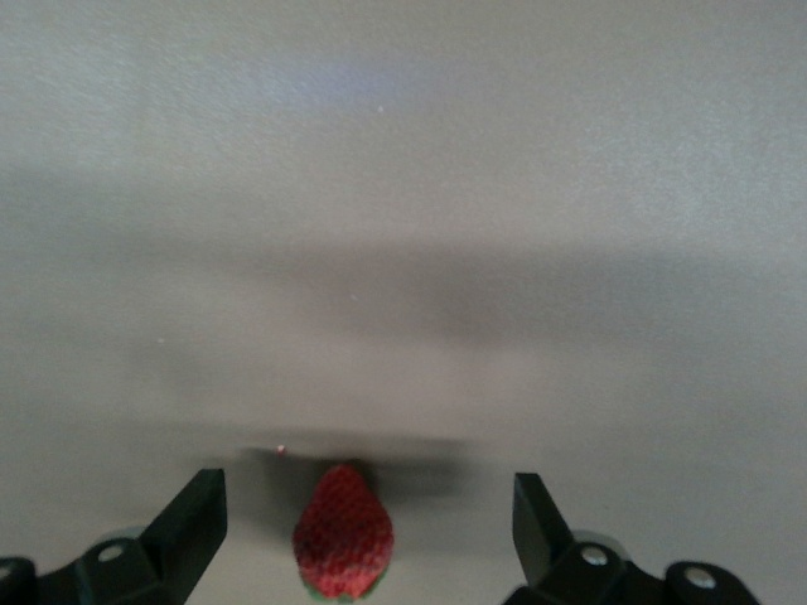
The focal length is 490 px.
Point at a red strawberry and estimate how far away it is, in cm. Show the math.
Position in the image: (343, 532)
Edge pixels: (302, 513), (390, 558)
Size in pixels = √((390 − 302)² + (558 − 513)²) = 99 px
Physical size ≈ 3.1 cm
Distance from the camera = focal length × physical size ÷ size in pixels = 490 × 3.1 ÷ 99 = 15.3 cm
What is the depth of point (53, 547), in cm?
16.8
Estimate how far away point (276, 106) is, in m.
0.140
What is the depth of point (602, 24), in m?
0.139
